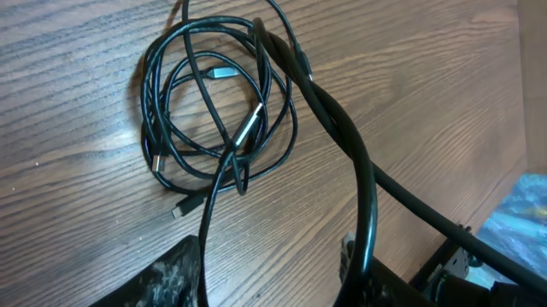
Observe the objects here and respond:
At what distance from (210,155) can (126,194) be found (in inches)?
2.83

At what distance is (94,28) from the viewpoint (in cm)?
19.6

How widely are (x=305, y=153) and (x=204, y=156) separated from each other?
11.7cm

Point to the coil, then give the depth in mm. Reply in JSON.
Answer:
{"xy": [167, 127], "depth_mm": 221}

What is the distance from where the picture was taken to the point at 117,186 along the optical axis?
0.21 m

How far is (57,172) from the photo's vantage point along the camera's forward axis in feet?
0.62

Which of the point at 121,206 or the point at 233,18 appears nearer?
the point at 121,206

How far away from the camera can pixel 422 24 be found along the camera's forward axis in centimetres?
43.2

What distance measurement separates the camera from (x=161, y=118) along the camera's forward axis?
215mm

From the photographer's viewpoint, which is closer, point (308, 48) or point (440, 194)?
point (308, 48)

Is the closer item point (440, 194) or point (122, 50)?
point (122, 50)

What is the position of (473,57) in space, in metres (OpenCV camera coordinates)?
(0.389, -0.189, 0.538)

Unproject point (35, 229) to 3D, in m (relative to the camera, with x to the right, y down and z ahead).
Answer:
(-0.160, 0.051, 0.184)

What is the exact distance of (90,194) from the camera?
0.20 m

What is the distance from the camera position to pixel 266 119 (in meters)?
0.27

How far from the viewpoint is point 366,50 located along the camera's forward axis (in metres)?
0.36

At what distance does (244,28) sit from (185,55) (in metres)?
0.06

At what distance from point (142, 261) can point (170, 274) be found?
0.598 ft
